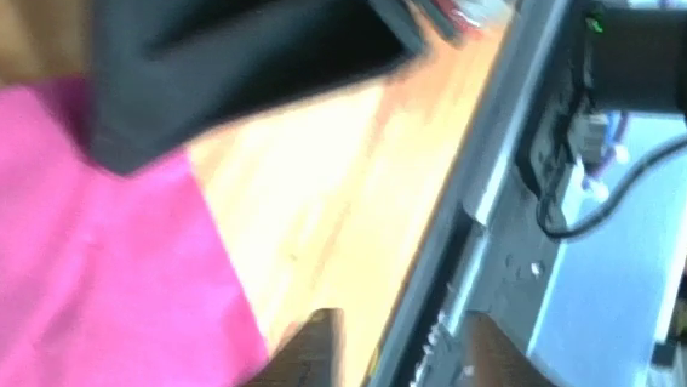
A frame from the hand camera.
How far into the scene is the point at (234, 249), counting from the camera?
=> 0.233 metres
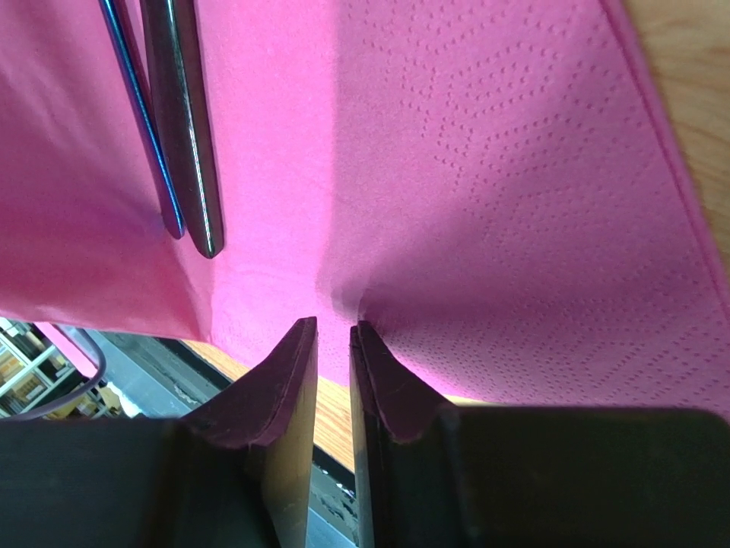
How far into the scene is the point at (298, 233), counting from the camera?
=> 0.137 metres
